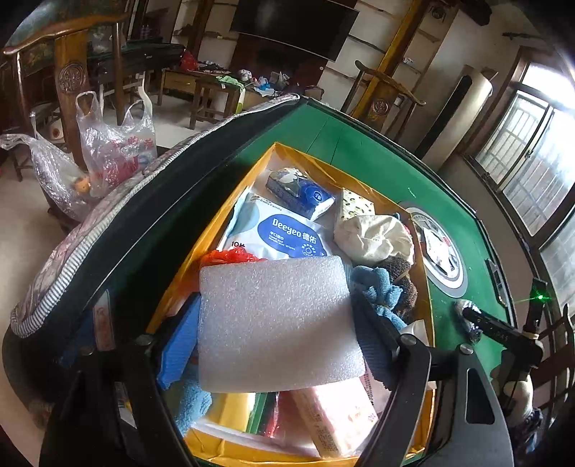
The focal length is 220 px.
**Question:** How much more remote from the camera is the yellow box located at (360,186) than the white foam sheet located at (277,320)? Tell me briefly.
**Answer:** 18.2 centimeters more distance.

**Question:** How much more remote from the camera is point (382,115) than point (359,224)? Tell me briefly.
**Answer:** 78.6 centimeters more distance.

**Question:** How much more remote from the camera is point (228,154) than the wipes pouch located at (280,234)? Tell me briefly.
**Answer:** 8.2 centimeters more distance.

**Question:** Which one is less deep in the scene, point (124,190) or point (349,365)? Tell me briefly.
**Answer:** It's point (349,365).

